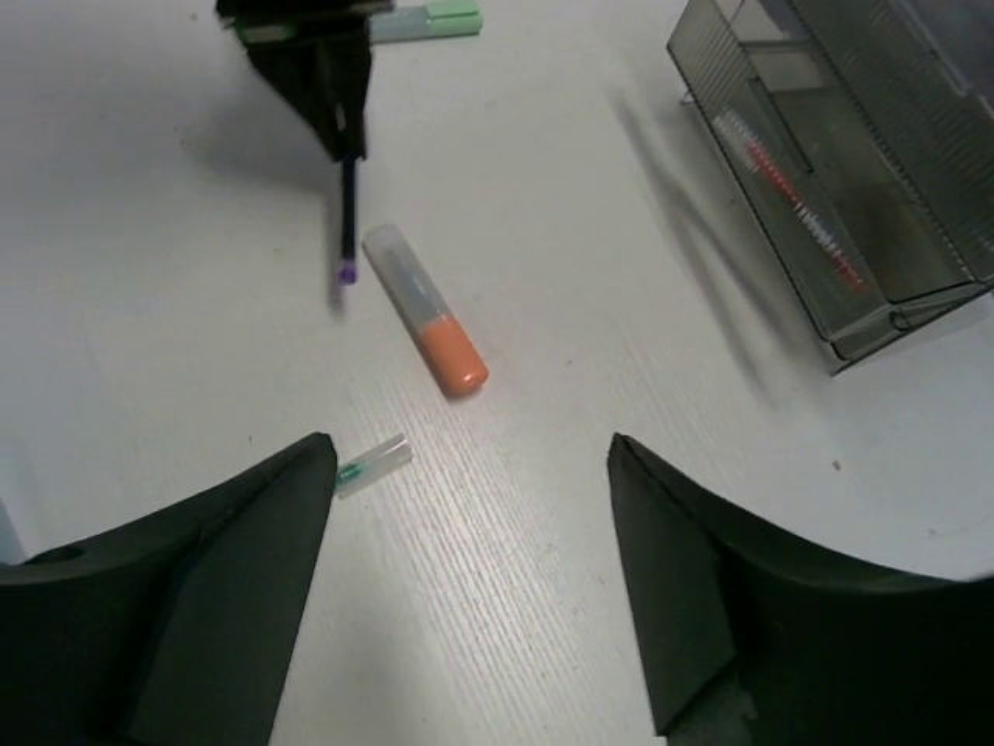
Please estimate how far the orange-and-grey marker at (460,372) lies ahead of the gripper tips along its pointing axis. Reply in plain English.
Only counting the approach direction, the orange-and-grey marker is forward of the fingertip plane by 13.7 centimetres.
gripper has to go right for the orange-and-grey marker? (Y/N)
N
